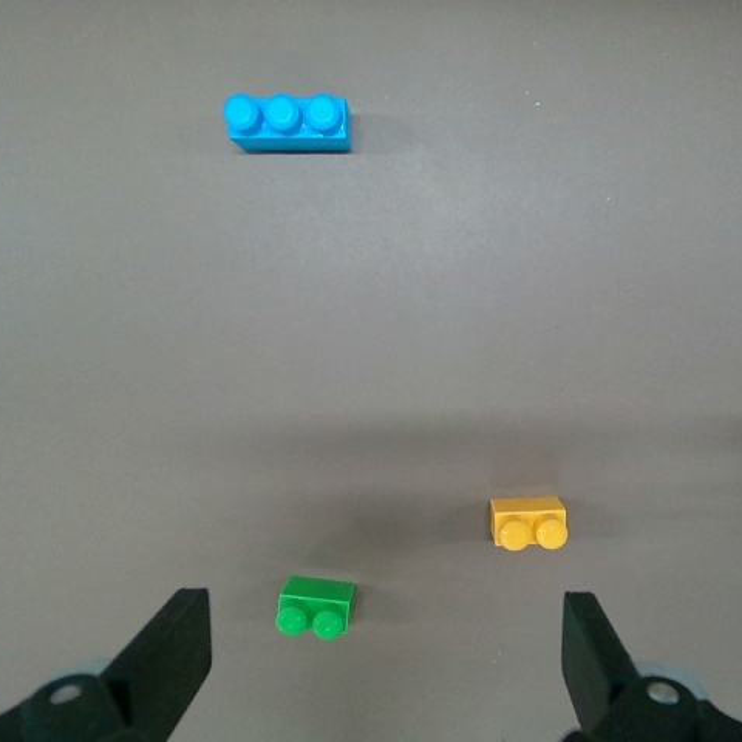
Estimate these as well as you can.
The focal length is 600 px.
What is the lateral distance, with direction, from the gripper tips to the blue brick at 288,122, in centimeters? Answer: Left 9.9 centimeters
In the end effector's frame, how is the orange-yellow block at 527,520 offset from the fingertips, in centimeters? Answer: Right 9.7 centimeters; down 9.2 centimeters; forward 34.7 centimeters
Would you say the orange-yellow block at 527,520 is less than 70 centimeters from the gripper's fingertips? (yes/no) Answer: Yes
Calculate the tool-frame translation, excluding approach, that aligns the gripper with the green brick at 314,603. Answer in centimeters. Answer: Left 9.0 centimeters; down 16.9 centimeters
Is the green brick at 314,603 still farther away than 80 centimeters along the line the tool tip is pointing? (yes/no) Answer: No
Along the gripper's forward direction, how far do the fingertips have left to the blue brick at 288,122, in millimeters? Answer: 325 millimeters
